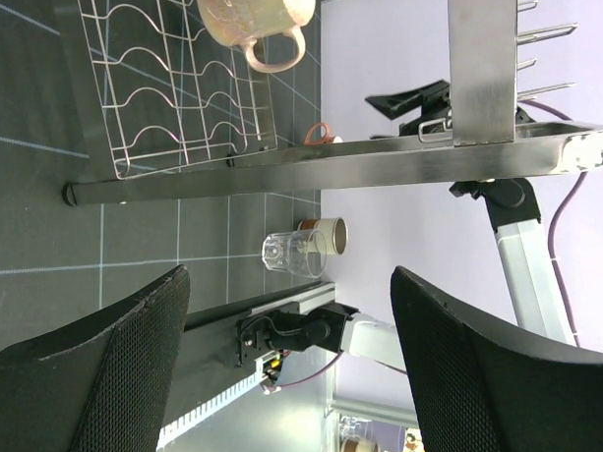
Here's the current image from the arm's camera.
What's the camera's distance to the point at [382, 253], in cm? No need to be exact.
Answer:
Roughly 90 centimeters
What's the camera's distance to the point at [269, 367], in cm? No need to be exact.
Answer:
Roughly 67 centimeters
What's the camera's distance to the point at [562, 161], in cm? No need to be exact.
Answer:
Roughly 20 centimeters
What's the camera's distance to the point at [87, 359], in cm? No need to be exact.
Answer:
Roughly 7 centimeters
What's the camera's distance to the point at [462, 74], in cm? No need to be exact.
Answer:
Roughly 20 centimeters
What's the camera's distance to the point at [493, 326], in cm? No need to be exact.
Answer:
Roughly 9 centimeters
